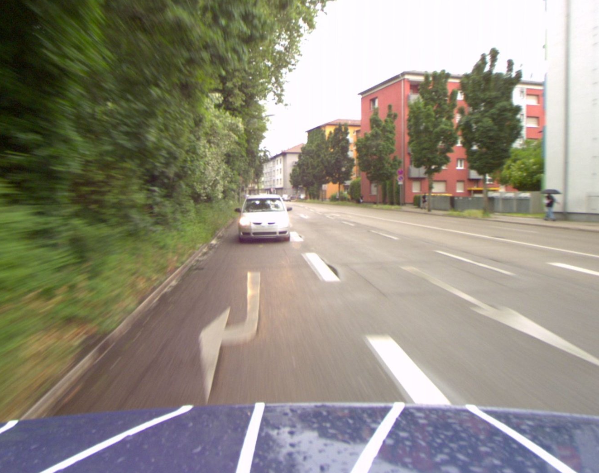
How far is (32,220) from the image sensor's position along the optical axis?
4.33 metres

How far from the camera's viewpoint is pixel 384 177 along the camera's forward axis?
47034 mm

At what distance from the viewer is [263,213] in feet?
46.7

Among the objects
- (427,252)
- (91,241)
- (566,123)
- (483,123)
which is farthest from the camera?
(483,123)

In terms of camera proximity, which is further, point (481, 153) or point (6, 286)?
point (481, 153)

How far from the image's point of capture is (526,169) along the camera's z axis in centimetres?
3815

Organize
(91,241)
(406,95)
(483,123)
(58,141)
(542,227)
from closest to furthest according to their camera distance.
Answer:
(58,141)
(91,241)
(542,227)
(483,123)
(406,95)

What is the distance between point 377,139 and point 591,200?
24424 mm

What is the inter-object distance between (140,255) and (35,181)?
135 inches

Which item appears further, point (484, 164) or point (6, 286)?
point (484, 164)

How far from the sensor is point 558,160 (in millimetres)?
23470

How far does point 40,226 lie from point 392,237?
40.4ft

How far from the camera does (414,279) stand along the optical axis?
8108 millimetres

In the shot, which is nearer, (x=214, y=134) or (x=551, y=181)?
(x=214, y=134)

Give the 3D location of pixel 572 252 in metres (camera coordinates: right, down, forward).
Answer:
(7.02, 0.35, 11.62)

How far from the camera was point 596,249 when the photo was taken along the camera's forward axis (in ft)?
40.0

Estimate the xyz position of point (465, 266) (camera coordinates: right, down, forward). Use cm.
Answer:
(346, 58, 927)

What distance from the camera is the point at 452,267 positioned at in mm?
9236

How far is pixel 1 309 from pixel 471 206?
34043mm

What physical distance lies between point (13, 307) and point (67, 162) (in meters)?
2.21

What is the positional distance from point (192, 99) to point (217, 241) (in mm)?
5502

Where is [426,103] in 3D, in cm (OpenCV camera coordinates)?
(974, -1056, 3266)

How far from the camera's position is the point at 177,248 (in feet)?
30.7
